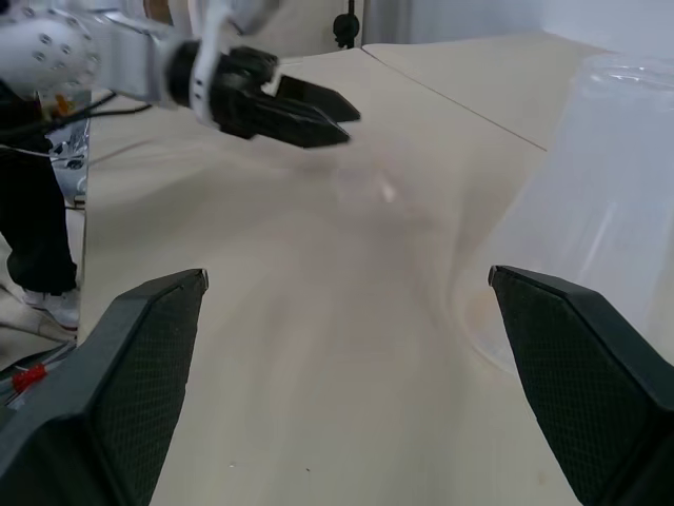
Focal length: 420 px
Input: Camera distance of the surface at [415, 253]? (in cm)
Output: Close to 27.1 cm.
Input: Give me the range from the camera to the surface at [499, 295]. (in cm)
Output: Maybe 10.1 cm.
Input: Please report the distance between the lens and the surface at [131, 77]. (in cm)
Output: 29.1 cm, roughly.
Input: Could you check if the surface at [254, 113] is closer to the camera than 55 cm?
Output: Yes.
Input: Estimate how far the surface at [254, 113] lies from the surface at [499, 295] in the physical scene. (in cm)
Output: Somewhere around 22.4 cm.
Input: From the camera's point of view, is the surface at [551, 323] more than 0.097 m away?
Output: No.
